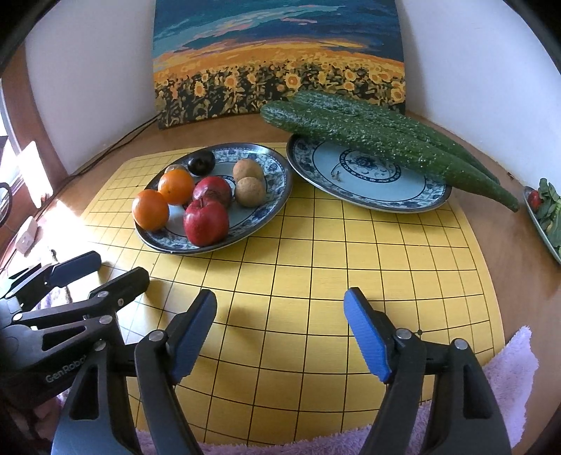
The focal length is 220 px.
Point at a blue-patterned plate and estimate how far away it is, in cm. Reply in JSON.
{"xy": [361, 179], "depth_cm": 18.8}
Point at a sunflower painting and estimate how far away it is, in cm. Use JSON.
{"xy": [224, 57], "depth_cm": 28.2}
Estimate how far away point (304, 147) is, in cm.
22.0
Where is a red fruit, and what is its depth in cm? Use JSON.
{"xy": [205, 218], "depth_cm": 12.8}
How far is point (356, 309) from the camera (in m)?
0.095
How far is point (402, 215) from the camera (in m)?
0.164
